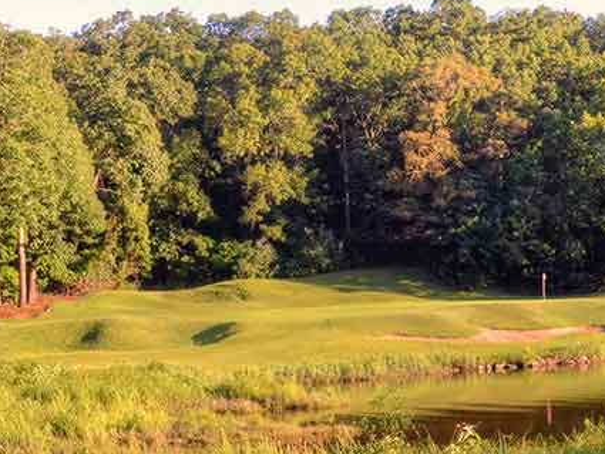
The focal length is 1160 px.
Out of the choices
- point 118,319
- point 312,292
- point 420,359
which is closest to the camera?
point 420,359

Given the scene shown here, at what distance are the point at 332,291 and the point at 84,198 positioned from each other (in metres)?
16.2

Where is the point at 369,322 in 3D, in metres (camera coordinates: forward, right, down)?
(49.76, 2.90, 4.12)

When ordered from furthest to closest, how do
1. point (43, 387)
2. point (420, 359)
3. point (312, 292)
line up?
point (312, 292)
point (420, 359)
point (43, 387)

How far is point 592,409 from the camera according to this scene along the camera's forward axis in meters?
32.7

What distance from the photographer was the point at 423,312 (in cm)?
5223

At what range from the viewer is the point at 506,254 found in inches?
2951

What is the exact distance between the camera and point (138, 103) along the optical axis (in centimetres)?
7792

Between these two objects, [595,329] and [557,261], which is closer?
[595,329]

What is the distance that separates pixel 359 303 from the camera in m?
65.7

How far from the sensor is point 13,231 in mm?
57485

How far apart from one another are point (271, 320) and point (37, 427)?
25286 millimetres

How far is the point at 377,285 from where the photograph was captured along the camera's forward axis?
7612 centimetres

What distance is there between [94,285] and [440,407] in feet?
149

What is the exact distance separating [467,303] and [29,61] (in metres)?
24.6

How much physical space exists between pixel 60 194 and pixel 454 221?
1086 inches

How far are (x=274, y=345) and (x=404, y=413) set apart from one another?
558 inches

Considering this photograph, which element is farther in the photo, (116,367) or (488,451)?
(116,367)

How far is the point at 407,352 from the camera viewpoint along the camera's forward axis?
44.4 meters

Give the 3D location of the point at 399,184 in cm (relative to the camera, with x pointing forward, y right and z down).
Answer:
(7984, 670, -293)

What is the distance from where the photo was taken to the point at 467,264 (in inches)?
3023

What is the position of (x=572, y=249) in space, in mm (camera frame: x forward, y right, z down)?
(74227, 17537, 1465)

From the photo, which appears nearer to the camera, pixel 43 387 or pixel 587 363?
pixel 43 387
